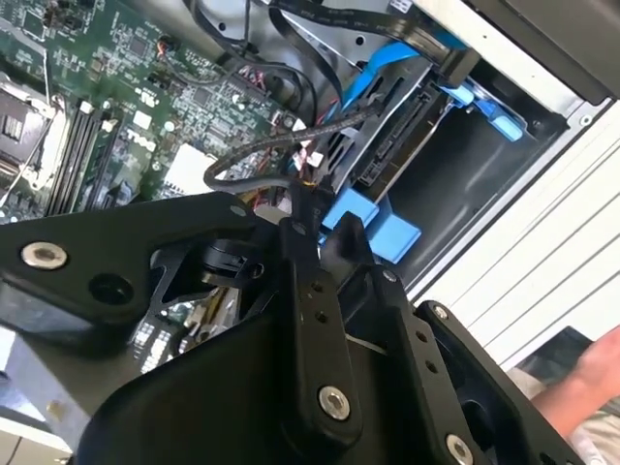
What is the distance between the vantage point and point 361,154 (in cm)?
20.7

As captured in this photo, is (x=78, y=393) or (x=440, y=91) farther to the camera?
(x=440, y=91)

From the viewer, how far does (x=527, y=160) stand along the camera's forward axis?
0.617 feet

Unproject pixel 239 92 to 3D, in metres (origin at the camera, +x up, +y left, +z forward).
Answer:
(0.114, 0.057, 0.314)

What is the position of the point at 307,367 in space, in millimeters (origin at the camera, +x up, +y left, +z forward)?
(-25, 0, 70)

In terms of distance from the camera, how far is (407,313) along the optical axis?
0.101m

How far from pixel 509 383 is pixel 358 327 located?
4.1 centimetres

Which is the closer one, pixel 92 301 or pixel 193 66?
pixel 92 301

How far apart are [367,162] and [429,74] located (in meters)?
0.052

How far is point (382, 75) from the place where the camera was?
0.710ft

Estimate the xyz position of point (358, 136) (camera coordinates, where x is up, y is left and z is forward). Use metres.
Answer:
(0.058, -0.030, 0.233)

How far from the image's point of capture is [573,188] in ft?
1.178

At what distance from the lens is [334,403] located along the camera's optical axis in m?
0.066

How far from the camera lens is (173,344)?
0.430 meters

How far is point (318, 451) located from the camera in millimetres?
61

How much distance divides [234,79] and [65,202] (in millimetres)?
206

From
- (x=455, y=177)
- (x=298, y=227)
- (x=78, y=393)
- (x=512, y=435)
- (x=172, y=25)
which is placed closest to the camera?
(x=78, y=393)

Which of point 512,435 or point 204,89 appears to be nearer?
point 512,435

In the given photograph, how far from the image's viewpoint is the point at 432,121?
0.627 feet

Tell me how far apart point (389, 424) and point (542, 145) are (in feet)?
0.542

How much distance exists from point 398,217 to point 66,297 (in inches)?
6.91

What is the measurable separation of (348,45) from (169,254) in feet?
0.594

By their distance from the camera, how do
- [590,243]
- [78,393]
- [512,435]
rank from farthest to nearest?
[590,243] > [512,435] > [78,393]
